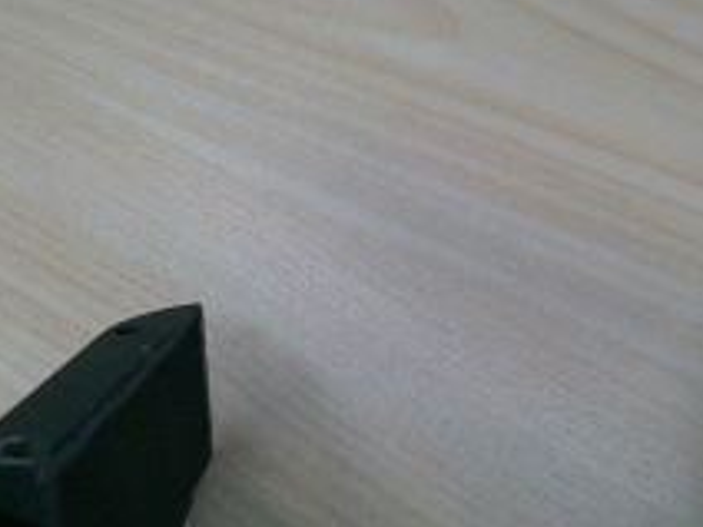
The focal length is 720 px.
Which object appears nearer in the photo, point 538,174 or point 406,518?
point 406,518

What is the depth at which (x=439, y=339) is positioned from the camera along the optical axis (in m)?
0.112

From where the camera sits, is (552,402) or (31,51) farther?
(31,51)

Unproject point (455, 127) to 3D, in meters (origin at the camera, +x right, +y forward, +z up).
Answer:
(0.020, 0.133, 0.025)

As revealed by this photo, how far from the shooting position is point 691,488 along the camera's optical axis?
97mm

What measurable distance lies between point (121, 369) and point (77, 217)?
64 millimetres

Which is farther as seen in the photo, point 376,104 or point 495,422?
point 376,104

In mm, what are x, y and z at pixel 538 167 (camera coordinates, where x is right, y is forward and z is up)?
(34, 127, 17)

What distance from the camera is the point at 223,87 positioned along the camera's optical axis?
14.2 cm

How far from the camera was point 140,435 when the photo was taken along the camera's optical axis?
0.074 metres

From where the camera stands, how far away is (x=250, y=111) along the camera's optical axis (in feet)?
0.455

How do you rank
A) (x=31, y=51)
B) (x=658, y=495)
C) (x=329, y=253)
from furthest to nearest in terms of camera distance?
1. (x=31, y=51)
2. (x=329, y=253)
3. (x=658, y=495)

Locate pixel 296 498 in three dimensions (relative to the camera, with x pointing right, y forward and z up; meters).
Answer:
(-0.008, 0.102, -0.033)

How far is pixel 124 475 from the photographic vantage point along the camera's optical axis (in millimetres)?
71

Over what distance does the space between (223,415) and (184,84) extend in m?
0.068

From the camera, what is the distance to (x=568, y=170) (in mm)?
126

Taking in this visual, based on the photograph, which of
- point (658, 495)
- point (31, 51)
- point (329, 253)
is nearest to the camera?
point (658, 495)

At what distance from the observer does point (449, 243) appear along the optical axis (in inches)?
4.75

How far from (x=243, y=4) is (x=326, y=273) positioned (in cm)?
6.7

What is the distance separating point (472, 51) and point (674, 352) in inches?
2.79

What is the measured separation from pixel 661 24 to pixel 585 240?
5.5cm

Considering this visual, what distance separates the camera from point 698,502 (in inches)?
3.79

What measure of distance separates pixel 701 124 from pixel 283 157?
77 millimetres
